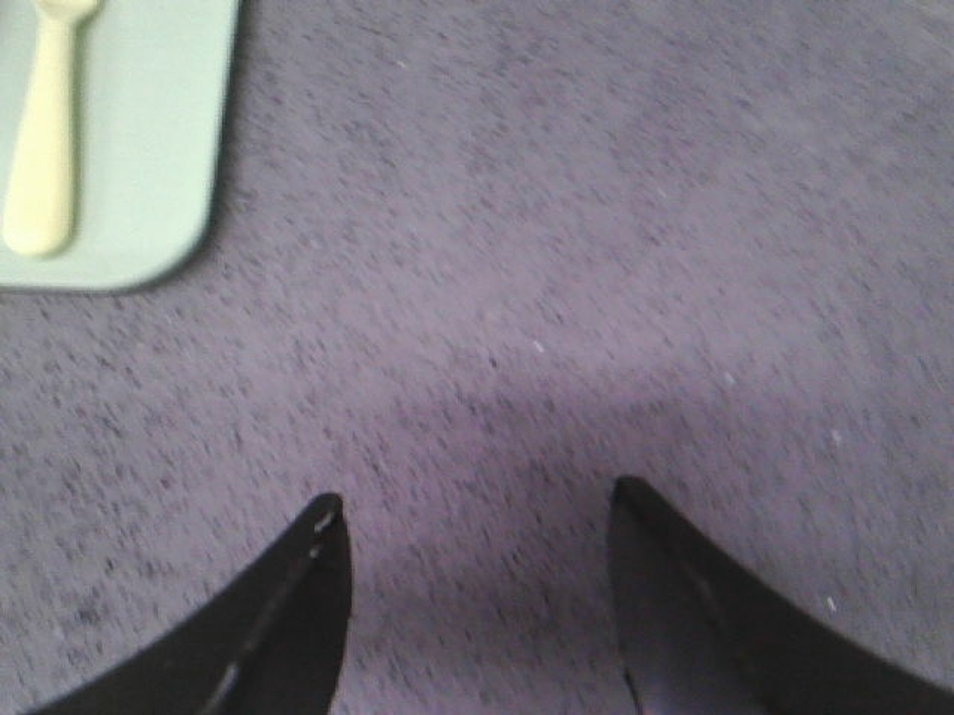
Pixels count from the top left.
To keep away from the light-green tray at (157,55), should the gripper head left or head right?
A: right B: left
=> A
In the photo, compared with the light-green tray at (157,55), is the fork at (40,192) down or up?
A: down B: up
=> A
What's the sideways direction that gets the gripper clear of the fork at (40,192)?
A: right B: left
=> A
